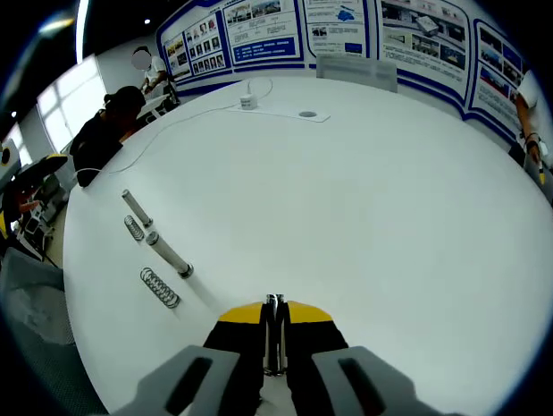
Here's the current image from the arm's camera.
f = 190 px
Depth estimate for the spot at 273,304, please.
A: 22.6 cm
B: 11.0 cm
B
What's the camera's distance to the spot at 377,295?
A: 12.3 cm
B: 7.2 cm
A
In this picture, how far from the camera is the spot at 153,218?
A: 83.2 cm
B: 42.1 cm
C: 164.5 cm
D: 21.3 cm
D
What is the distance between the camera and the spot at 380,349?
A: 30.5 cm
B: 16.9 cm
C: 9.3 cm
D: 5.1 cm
C
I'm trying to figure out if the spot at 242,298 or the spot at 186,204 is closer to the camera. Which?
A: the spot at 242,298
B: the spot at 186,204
A
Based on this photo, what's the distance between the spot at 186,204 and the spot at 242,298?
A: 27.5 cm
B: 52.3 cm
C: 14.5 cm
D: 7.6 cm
C
